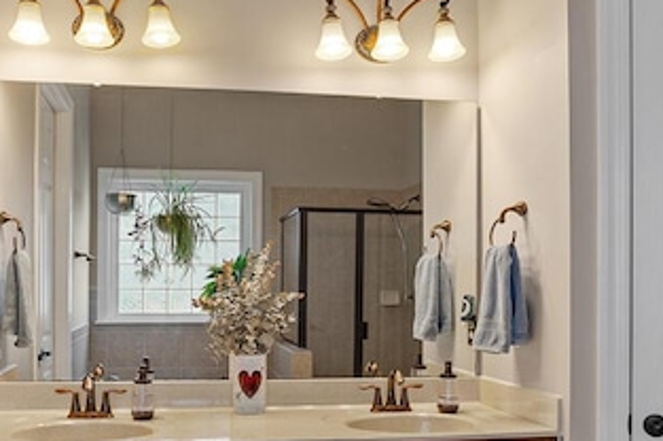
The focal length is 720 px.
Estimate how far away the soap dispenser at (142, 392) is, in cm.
257.6
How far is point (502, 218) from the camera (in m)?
2.570
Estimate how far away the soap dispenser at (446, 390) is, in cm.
274.0
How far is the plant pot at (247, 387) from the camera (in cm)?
265.0
